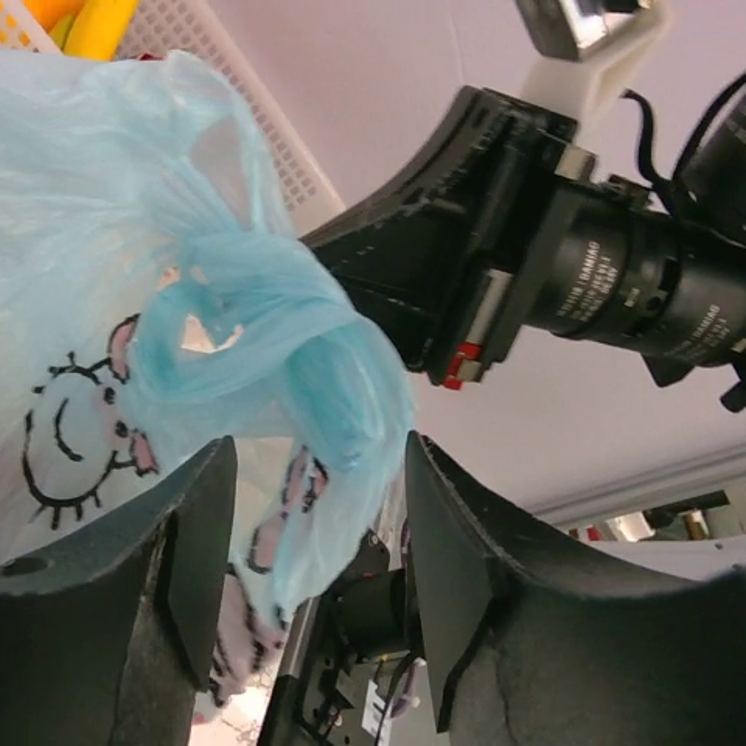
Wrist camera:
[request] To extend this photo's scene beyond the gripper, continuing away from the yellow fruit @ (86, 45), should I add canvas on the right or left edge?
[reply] right
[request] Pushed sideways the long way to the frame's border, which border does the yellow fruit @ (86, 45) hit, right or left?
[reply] right
